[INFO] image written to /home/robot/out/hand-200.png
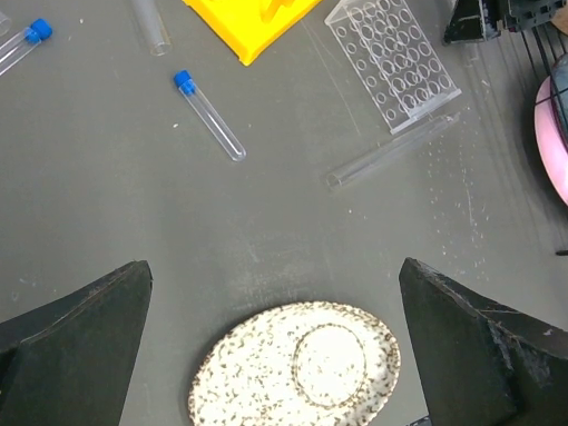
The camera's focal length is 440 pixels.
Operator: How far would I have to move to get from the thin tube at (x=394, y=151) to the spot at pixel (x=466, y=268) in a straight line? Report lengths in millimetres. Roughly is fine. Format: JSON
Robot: {"result_mm": 138}
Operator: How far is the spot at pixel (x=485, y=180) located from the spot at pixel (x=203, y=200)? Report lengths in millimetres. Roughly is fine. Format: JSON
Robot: {"result_mm": 314}
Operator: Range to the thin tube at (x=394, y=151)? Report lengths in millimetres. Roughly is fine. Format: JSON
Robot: {"result_mm": 432}
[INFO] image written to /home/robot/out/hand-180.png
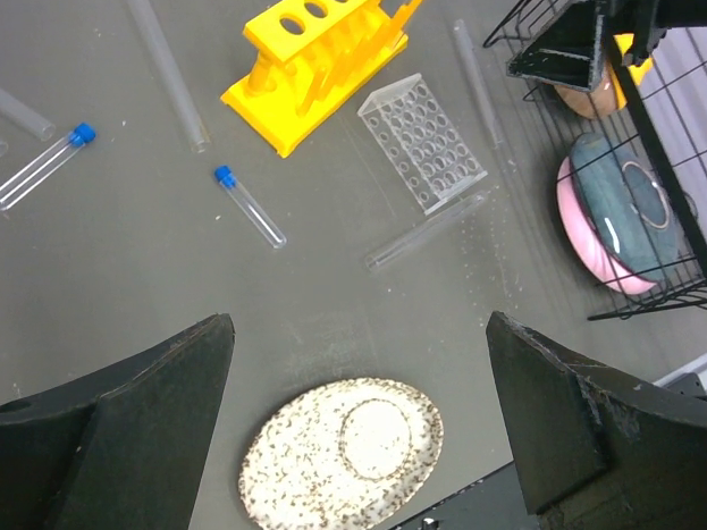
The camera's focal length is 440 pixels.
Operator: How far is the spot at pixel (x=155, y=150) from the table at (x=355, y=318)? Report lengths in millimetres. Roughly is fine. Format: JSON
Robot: {"result_mm": 222}
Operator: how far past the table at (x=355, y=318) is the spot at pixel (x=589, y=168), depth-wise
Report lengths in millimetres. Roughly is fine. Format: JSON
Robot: {"result_mm": 118}
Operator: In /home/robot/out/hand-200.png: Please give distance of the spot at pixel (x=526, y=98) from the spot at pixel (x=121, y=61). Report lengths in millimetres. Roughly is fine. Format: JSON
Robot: {"result_mm": 469}
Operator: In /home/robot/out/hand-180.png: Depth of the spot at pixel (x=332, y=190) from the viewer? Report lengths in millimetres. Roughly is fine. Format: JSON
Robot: {"result_mm": 429}
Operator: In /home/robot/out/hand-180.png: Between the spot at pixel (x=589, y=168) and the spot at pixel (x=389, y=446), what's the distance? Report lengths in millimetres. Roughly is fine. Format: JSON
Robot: {"result_mm": 392}
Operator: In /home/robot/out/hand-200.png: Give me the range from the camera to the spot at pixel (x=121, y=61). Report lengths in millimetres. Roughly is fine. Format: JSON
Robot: {"result_mm": 336}
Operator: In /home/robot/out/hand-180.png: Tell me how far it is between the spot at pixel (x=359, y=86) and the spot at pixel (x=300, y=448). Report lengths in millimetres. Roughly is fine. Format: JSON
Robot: {"result_mm": 359}
